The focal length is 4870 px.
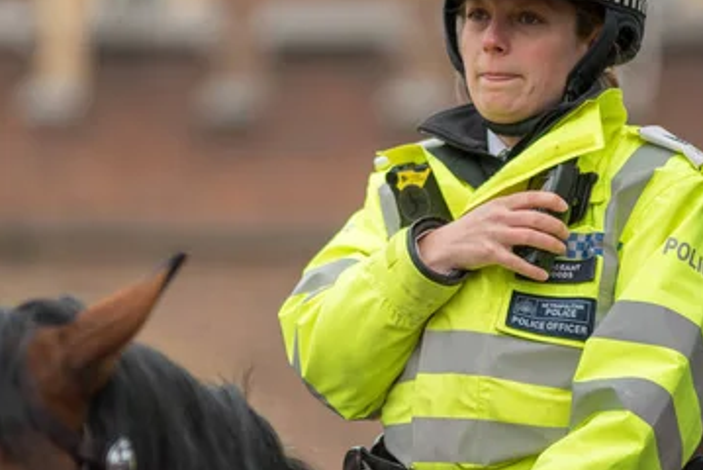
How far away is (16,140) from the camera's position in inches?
1392

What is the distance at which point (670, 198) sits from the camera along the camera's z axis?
834cm

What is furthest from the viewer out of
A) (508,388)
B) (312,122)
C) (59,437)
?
(312,122)

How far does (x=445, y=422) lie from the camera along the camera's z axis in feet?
27.4

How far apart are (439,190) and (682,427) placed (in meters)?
1.03

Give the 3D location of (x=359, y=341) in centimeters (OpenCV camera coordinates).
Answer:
(1, 19, 848)

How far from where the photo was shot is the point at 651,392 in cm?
789

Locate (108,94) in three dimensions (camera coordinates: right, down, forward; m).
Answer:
(-1.75, -1.01, 35.08)

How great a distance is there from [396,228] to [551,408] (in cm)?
93

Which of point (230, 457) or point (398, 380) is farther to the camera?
point (398, 380)

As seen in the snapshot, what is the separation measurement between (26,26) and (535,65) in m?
26.8

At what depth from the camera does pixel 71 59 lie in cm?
3527

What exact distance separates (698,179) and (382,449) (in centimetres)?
84

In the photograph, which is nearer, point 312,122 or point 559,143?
point 559,143

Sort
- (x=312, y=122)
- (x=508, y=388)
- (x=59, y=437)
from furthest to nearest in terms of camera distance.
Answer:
(x=312, y=122) → (x=508, y=388) → (x=59, y=437)

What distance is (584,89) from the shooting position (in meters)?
8.85

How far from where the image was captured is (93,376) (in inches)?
257

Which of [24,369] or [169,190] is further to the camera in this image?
[169,190]

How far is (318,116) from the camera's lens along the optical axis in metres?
34.5

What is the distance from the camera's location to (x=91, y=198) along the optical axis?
116 ft

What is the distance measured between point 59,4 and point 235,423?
94.5 feet

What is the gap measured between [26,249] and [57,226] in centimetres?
31

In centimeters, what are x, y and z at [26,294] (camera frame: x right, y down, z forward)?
(-236, 43, 3529)
